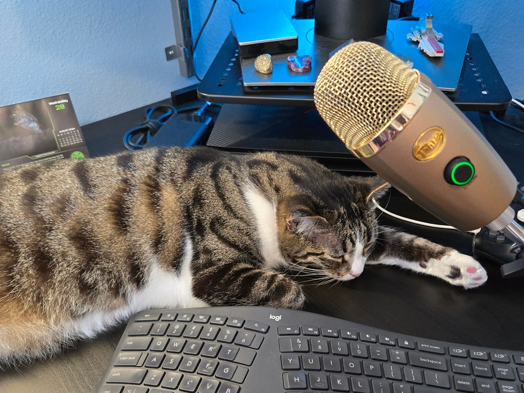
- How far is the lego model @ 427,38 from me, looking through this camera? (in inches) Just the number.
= 30.5
